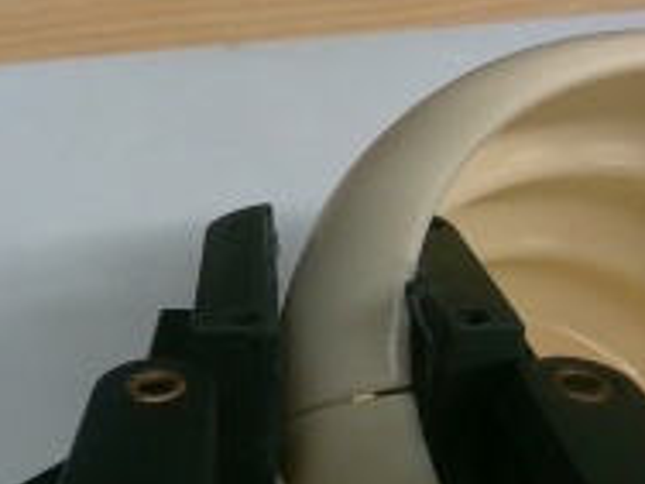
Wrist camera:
Ranking the surface at (265,190) and the surface at (482,427) by depth, the farther comes out as the surface at (265,190).
The distance separating the surface at (135,382) and the surface at (482,427) is roughly 3.4 cm.
In this image, the depth of the surface at (60,252) is roughly 20.6 cm.
